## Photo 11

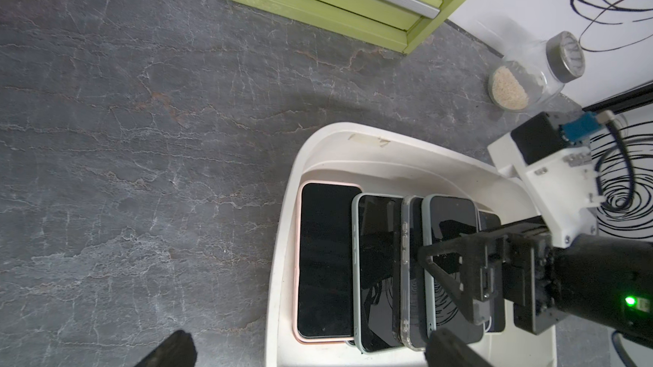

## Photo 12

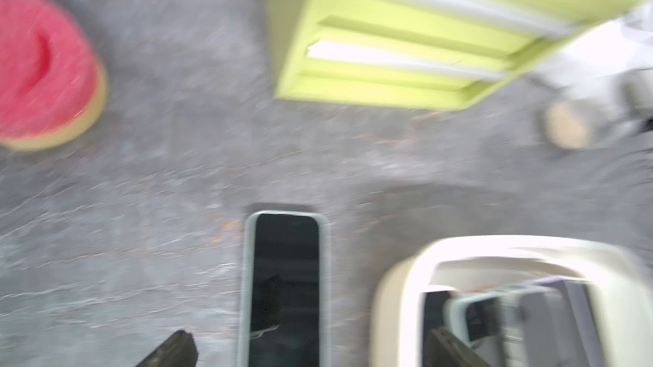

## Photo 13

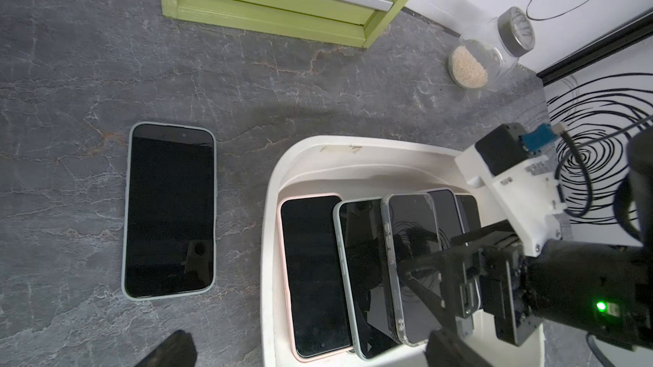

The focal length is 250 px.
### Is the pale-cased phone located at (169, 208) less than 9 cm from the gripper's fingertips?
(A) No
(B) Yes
A

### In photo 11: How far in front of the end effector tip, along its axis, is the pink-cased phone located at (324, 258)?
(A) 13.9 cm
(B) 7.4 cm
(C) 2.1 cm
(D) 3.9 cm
A

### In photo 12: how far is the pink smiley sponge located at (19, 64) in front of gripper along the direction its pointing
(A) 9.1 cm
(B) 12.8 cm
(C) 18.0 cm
B

